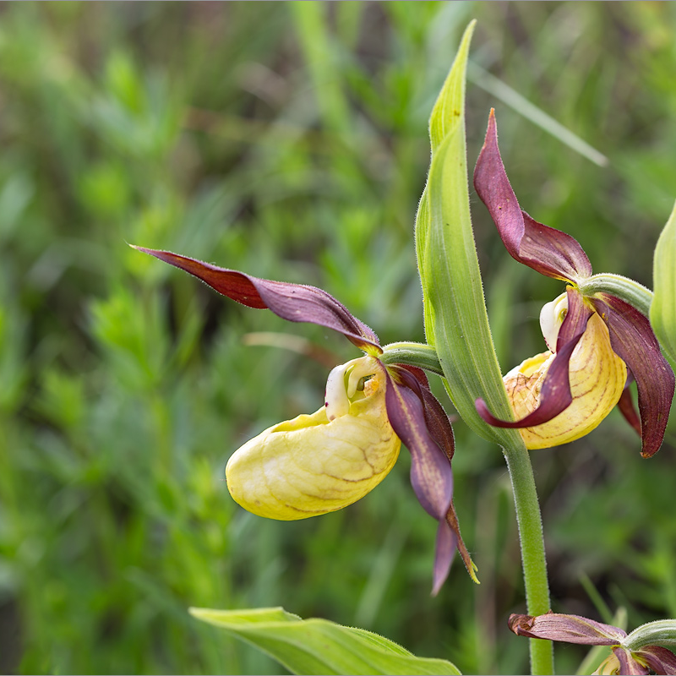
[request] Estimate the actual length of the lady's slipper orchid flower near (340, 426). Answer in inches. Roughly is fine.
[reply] 4 in
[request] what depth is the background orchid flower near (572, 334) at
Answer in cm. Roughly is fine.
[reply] 23 cm
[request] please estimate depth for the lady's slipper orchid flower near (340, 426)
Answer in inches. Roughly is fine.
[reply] 9 in
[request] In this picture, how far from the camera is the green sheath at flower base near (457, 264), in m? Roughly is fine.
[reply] 0.22 m
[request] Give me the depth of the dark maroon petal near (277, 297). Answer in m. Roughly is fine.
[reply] 0.23 m
